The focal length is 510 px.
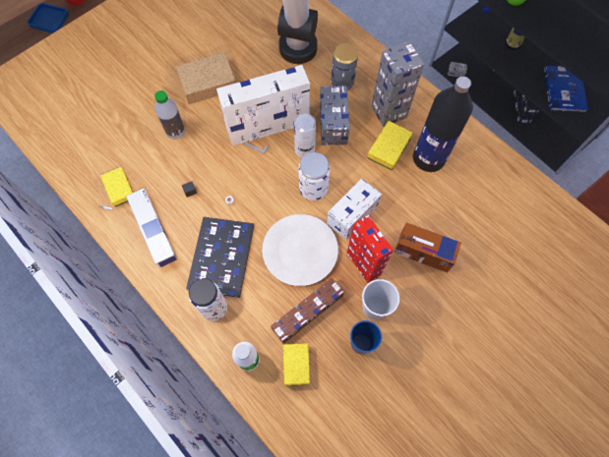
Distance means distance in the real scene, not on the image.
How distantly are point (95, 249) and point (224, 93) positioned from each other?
47.68 inches

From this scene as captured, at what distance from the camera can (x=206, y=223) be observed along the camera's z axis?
1.264 metres

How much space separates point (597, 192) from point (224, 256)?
155.6 centimetres

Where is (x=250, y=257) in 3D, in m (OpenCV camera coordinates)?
(-0.132, 0.070, 1.245)

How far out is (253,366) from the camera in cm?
110.2

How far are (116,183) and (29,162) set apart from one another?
1264 millimetres

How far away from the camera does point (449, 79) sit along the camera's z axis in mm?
2443

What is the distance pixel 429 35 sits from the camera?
8.393ft

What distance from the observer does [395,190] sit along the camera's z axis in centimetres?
131.4

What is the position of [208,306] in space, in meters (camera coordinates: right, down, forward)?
(-0.201, 0.162, 1.062)

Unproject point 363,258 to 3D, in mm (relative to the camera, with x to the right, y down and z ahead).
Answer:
(133, 69, 1144)

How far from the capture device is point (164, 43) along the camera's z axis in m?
1.491

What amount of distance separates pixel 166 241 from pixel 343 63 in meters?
0.638

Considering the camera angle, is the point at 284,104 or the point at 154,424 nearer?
the point at 154,424

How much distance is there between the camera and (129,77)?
144.6 centimetres

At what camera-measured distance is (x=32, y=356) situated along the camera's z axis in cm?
196.2

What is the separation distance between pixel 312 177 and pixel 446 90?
35.0 cm

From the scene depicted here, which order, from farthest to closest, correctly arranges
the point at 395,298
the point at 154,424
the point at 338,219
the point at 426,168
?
the point at 426,168, the point at 338,219, the point at 395,298, the point at 154,424

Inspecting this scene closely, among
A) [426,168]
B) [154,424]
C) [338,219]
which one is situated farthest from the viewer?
[426,168]

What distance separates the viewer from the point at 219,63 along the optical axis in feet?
4.625

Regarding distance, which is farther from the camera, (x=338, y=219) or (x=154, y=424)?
(x=338, y=219)

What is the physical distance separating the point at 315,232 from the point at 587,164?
5.369 ft
